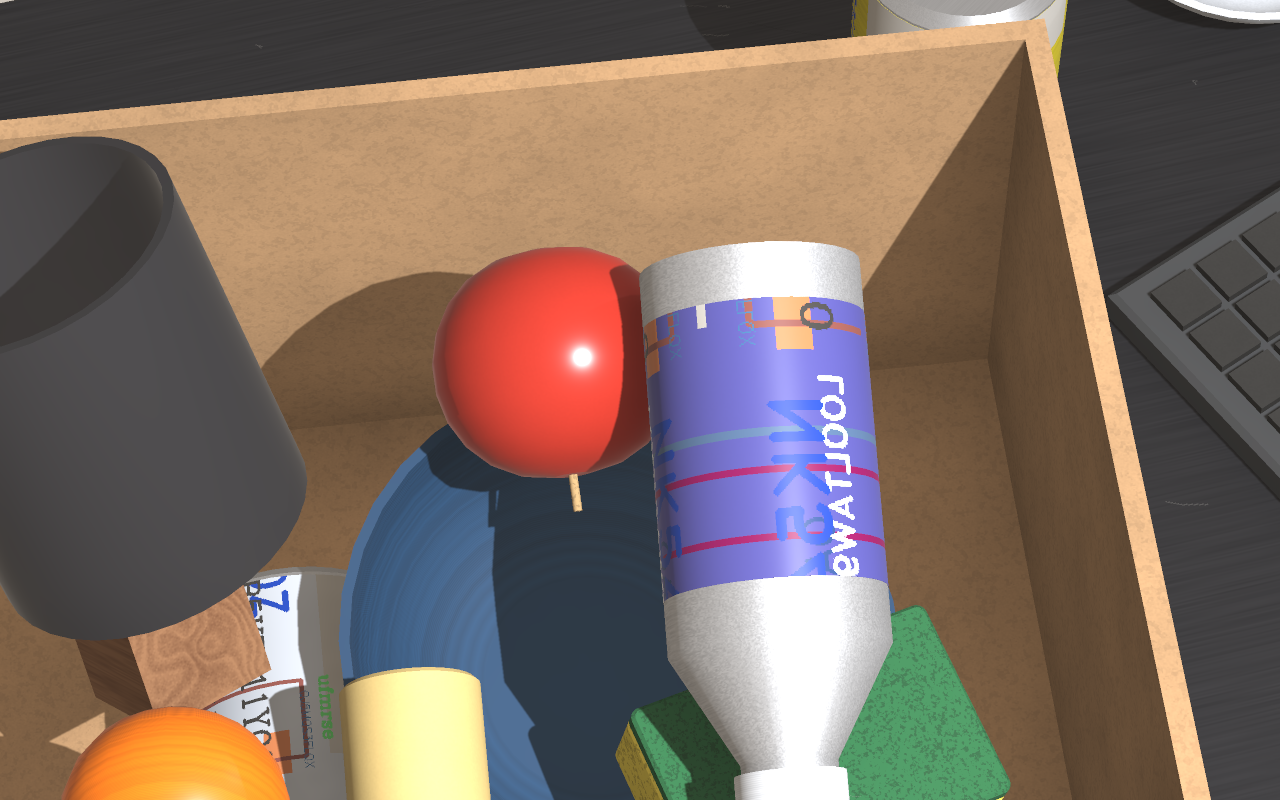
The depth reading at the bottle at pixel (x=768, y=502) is 41 inches.
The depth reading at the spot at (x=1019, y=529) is 49 inches.
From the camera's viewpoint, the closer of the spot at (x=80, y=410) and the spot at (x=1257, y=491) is the spot at (x=80, y=410).
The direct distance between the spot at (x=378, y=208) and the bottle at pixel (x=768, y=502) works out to 7 inches.
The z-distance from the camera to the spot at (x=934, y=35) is 44 inches.
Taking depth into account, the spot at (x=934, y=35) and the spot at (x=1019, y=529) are 7 inches apart.
